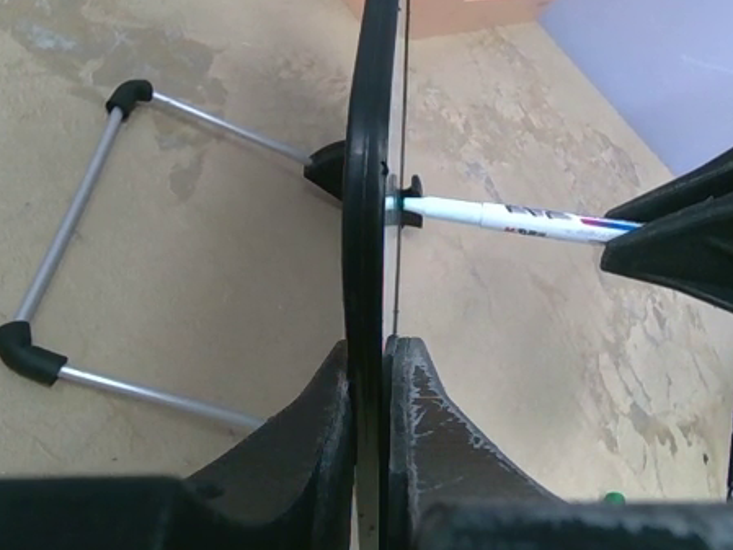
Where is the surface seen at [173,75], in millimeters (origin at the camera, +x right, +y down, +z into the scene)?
(-99, -104, 367)

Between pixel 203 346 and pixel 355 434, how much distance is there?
202mm

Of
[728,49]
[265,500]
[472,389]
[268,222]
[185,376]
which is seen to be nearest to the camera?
[265,500]

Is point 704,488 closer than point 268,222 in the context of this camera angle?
No

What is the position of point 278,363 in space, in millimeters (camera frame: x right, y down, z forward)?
(-38, 38, 312)

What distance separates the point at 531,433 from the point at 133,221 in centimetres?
23.5

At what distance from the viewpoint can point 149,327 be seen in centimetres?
28.5

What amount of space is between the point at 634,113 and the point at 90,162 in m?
0.670

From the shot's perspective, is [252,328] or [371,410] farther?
[252,328]

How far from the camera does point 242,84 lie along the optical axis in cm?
39.8

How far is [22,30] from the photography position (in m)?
0.324

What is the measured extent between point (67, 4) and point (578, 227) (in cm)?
27.1

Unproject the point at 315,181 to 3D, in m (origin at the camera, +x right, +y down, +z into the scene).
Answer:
(-0.027, -0.052, 0.388)

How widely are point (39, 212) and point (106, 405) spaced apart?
0.082m

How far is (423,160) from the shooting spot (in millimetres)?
466

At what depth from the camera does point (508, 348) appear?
41.6cm

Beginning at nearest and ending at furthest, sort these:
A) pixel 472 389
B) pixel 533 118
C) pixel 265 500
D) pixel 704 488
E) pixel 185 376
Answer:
pixel 265 500
pixel 185 376
pixel 472 389
pixel 704 488
pixel 533 118

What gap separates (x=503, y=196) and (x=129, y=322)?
306 mm

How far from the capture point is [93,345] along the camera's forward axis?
267mm

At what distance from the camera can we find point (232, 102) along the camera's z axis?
0.385 meters

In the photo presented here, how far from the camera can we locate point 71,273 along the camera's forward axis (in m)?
0.276

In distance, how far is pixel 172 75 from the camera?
367 millimetres
